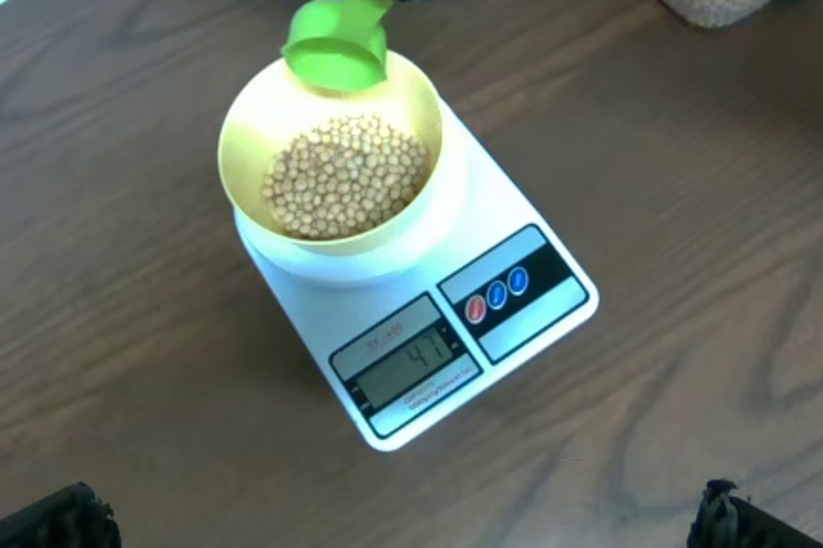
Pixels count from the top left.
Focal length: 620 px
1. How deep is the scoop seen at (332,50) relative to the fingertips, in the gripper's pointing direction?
21.8 centimetres.
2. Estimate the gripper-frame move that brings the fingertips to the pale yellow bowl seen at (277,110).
7.3 centimetres left, then 2.2 centimetres up, then 29.3 centimetres forward.
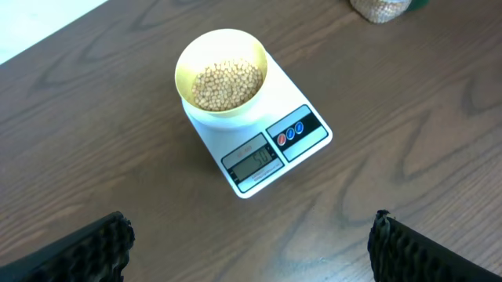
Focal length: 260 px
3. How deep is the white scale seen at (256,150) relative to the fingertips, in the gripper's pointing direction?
23.0 centimetres.
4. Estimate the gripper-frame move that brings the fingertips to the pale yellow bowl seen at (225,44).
3.7 centimetres left, then 3.9 centimetres up, then 29.5 centimetres forward.
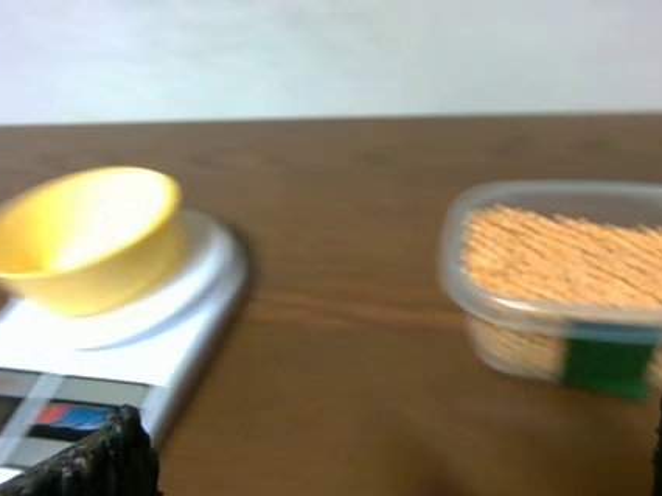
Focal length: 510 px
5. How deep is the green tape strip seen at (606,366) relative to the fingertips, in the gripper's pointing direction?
14.9 centimetres.
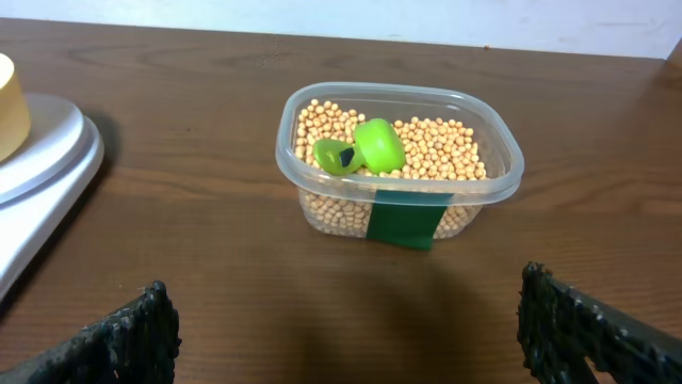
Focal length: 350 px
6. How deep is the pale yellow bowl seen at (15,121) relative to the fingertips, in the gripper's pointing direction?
15.6 centimetres.
